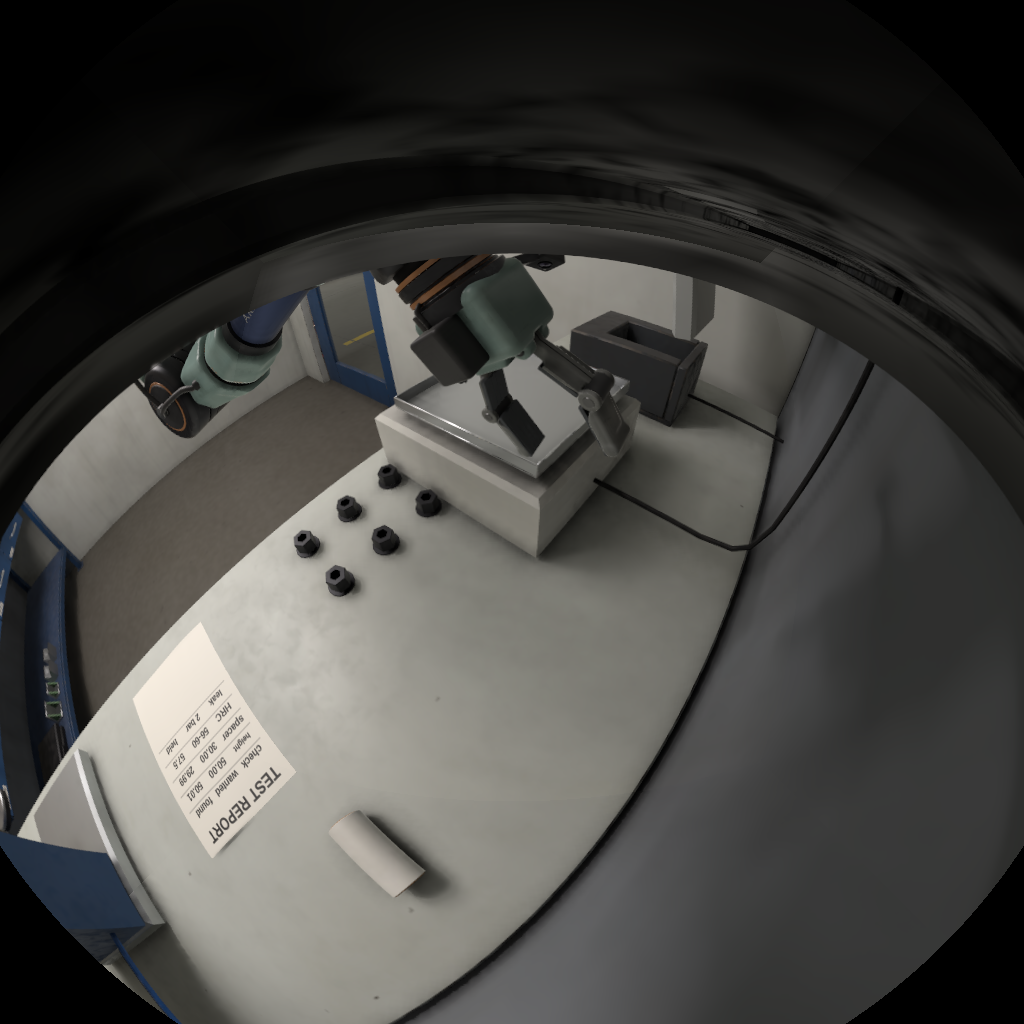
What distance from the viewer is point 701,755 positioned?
249mm

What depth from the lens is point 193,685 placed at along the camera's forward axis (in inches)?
13.79

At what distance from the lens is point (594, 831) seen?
0.906ft

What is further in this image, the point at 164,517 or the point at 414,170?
the point at 164,517

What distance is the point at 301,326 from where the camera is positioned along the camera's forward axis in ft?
7.50

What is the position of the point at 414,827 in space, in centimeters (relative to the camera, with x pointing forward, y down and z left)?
(27.9, 33.3, 10.3)

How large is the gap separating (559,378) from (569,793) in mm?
391

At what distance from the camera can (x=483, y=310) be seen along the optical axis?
17.4 centimetres

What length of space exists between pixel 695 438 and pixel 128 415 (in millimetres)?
3282

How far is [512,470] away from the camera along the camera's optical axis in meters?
0.45

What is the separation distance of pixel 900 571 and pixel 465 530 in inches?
19.90

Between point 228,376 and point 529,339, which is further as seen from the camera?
point 228,376

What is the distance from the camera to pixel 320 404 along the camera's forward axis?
241.7 centimetres

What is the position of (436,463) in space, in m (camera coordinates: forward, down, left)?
(0.510, -0.068, 0.107)

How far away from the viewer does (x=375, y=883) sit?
22.8 centimetres

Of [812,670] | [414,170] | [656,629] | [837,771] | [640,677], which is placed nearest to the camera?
[414,170]

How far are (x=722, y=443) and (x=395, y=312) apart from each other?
1569 mm

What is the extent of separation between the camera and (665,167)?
0.06 metres

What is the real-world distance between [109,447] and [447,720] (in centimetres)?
312.5

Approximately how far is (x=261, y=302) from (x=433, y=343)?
19.1 cm

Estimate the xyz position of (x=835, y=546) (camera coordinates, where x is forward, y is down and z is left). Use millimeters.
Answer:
(220, 28, -266)

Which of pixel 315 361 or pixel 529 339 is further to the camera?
pixel 315 361

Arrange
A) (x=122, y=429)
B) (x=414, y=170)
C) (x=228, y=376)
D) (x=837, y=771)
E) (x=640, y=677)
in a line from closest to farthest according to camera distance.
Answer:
(x=414, y=170) → (x=837, y=771) → (x=228, y=376) → (x=640, y=677) → (x=122, y=429)
